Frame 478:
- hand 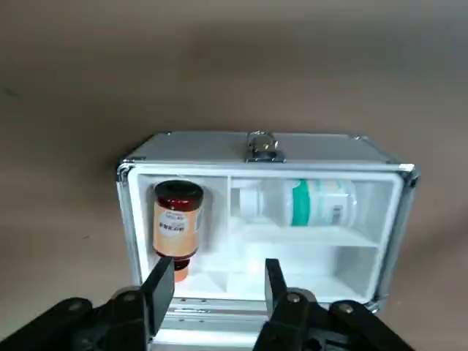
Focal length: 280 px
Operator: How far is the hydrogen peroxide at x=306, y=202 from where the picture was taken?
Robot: 23.5 centimetres
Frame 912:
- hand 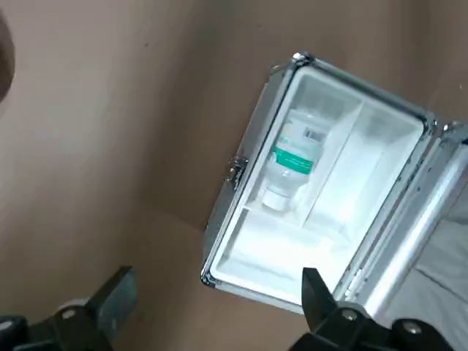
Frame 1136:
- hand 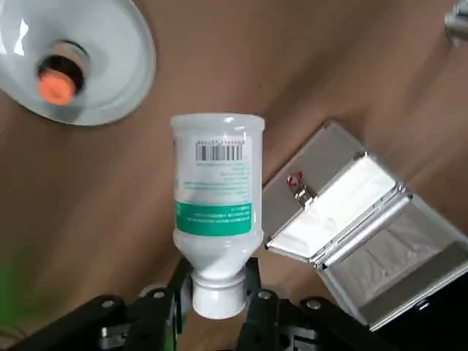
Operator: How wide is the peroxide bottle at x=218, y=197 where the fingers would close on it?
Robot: 4.1 centimetres
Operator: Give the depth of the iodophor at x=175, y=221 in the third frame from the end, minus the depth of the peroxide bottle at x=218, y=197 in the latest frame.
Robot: 11.9 centimetres
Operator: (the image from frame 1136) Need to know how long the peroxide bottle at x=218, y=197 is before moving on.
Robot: 9.9 centimetres
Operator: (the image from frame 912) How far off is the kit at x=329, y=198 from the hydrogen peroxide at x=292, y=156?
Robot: 9.2 centimetres
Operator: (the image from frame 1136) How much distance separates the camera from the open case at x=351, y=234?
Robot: 58.3 centimetres
